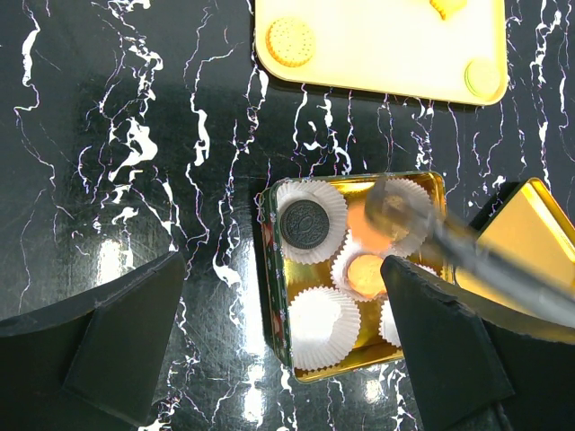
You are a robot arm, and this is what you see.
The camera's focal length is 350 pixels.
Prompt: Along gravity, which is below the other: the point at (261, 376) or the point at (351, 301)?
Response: point at (261, 376)

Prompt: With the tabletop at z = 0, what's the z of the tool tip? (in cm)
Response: 18.3

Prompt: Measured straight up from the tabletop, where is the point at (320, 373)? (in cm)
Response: 4.0

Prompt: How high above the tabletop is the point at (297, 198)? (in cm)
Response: 1.7

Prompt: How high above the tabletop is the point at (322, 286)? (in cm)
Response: 2.3

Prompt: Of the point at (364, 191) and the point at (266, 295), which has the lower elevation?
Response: point at (266, 295)

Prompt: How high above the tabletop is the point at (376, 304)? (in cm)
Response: 2.9

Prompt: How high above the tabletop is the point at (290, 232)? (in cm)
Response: 1.9

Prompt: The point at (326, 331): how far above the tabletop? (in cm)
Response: 2.5

